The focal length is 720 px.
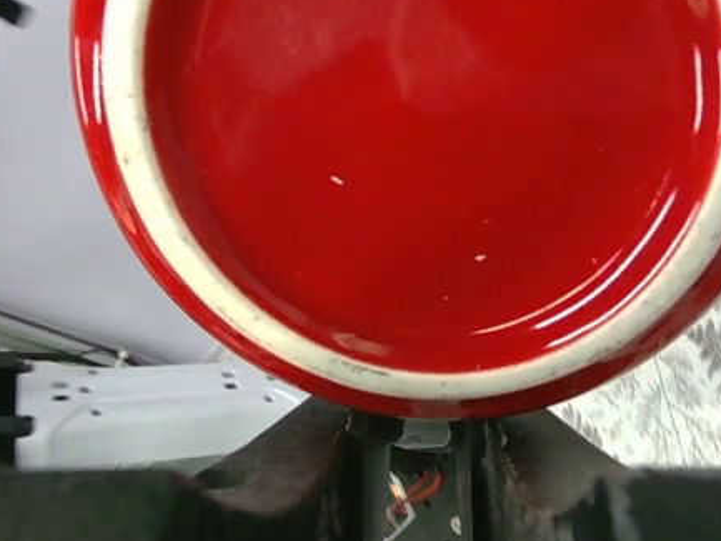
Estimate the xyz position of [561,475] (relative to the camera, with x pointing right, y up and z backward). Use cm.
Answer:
(2.1, -2.1, -7.3)

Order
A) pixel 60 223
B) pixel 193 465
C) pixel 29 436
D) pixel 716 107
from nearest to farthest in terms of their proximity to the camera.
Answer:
pixel 716 107
pixel 29 436
pixel 193 465
pixel 60 223

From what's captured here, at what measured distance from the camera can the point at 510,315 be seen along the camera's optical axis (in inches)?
3.53

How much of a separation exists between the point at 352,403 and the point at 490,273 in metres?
0.024

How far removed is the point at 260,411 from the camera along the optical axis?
0.520m

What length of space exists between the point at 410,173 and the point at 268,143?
18 mm

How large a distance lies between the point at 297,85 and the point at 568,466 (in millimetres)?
54

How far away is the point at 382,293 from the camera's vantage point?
3.58 inches

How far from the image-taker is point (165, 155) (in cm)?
8.9

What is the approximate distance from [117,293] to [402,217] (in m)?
0.814

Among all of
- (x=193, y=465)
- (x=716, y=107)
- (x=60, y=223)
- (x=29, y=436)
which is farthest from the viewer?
(x=60, y=223)

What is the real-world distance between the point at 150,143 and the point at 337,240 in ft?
0.081

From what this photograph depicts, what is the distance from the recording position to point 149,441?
18.92 inches

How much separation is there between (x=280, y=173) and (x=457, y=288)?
0.026m

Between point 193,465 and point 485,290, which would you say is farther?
point 193,465

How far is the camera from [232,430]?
0.513m

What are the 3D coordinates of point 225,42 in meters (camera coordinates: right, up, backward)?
(-0.016, 0.027, -0.087)

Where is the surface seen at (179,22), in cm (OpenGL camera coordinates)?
(-2.1, 2.9, -8.6)

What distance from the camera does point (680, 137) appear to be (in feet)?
0.268

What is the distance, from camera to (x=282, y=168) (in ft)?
0.294

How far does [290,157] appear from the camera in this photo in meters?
0.089

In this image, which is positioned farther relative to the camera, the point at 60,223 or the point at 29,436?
the point at 60,223
